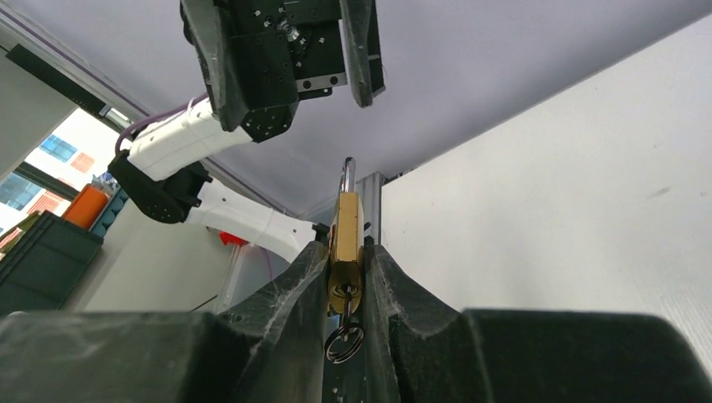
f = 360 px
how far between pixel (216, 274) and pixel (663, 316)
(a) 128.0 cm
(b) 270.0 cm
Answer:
b
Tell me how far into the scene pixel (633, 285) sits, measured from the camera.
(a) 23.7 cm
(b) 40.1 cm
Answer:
b
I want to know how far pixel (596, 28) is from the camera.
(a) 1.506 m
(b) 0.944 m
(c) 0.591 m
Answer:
c
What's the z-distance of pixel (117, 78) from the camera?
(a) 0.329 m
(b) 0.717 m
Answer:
b
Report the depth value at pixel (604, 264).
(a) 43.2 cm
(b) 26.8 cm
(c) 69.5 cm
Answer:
a
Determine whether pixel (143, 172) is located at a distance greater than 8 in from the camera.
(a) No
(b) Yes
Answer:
b
